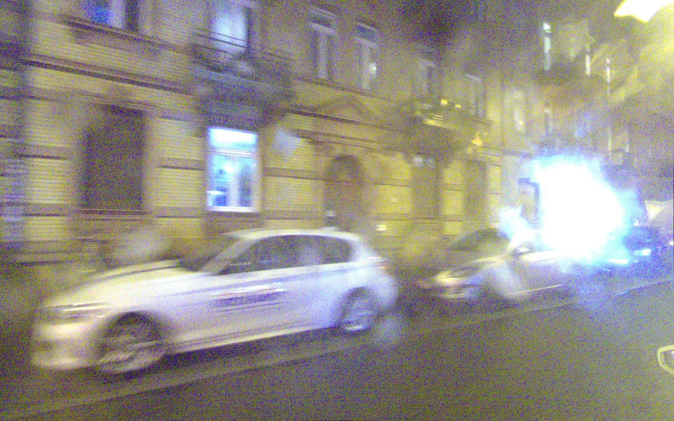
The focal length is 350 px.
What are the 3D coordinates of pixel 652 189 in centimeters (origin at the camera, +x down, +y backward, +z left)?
(-141, -2208, -1997)

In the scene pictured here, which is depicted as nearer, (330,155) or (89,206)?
(89,206)

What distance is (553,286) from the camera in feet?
23.8

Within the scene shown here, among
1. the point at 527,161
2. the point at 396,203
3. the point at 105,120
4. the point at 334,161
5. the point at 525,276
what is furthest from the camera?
the point at 527,161

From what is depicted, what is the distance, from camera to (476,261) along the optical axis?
610 centimetres

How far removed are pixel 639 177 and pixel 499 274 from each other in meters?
21.3

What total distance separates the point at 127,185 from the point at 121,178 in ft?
0.59

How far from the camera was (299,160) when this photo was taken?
9393mm

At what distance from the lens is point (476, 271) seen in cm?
603

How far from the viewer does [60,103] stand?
6.76 m

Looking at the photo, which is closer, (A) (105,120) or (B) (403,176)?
(A) (105,120)

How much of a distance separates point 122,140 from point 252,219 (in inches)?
127

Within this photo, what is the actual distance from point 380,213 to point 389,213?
0.34m

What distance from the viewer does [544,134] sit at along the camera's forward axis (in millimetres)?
14979

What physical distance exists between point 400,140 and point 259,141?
472cm

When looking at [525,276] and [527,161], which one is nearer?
[525,276]

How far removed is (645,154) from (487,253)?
23598 millimetres

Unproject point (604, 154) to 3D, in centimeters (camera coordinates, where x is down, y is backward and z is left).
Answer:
(-308, -1884, -1446)

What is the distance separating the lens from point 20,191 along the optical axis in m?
6.45

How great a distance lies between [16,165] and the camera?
642cm

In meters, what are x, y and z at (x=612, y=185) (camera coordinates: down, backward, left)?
(-1.44, -18.81, -14.86)

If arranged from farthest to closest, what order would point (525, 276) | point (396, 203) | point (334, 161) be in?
point (396, 203) → point (334, 161) → point (525, 276)

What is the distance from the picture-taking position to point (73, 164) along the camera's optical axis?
6.90 meters
